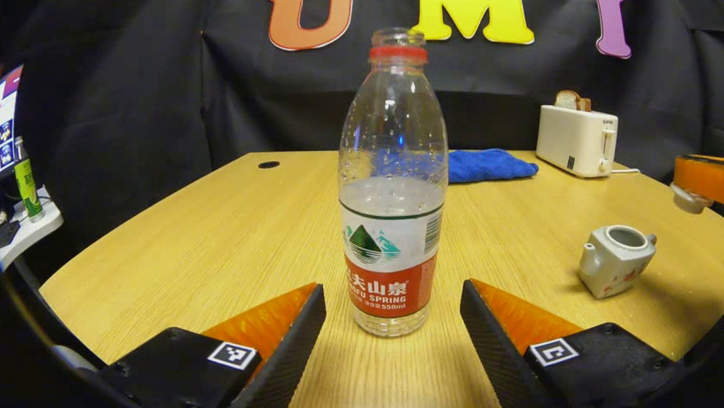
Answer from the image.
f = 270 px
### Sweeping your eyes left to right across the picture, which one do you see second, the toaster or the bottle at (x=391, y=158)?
the toaster

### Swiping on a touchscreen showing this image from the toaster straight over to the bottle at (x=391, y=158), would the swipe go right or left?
left

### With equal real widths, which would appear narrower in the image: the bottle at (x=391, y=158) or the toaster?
the toaster

